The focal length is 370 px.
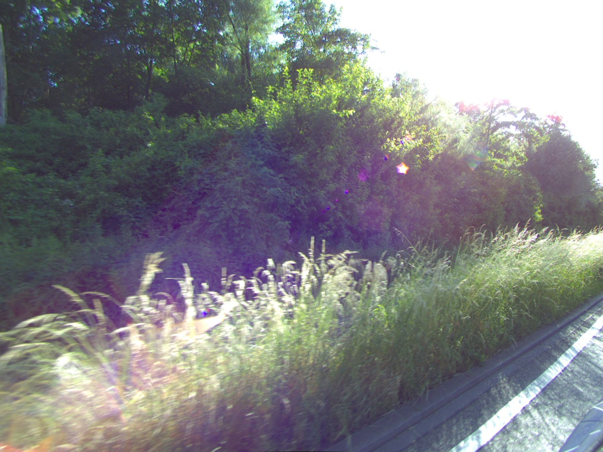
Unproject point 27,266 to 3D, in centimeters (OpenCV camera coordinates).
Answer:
(-371, 53, 511)

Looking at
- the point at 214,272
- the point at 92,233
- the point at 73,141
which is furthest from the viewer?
the point at 73,141

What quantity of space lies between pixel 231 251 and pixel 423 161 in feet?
31.1

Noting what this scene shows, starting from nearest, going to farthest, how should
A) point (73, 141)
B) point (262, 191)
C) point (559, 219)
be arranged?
point (262, 191)
point (73, 141)
point (559, 219)

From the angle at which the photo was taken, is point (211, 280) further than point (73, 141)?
No

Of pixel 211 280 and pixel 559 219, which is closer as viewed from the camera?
pixel 211 280

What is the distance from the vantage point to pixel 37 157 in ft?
35.6

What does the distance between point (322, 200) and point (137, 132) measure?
6.62 meters

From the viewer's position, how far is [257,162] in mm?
7494

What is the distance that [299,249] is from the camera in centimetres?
797

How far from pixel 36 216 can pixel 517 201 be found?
20.7 meters

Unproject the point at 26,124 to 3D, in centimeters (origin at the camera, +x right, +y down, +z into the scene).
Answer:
(-902, -319, 1233)

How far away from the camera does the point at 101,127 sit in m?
13.1

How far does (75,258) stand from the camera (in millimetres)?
5190

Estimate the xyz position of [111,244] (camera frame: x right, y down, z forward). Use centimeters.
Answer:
(-322, 31, 638)

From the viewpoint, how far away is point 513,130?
35947 millimetres

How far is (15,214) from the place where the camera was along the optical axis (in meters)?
6.85

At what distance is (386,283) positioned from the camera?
9.09m

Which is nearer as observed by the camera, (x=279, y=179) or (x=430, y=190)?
(x=279, y=179)

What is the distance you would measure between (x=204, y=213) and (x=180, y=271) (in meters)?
1.49

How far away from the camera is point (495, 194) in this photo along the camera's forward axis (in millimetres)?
16324

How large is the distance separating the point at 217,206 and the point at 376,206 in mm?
4679

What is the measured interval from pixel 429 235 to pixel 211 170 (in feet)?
23.2
